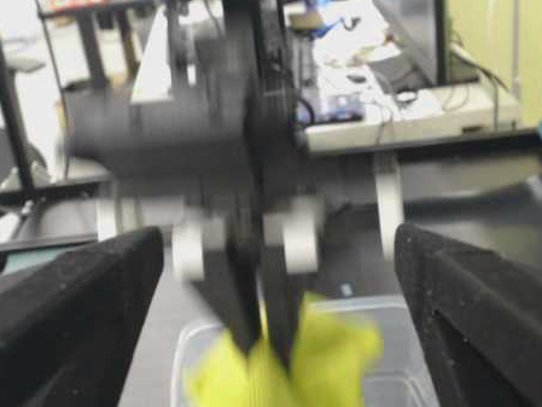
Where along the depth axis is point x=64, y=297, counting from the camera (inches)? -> about 4.1 inches
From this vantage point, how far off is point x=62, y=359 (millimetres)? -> about 104 millimetres
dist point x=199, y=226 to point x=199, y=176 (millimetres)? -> about 19 millimetres
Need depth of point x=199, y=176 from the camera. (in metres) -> about 0.294 metres
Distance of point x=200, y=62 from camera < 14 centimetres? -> nope
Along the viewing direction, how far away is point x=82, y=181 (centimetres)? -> about 99.2 centimetres
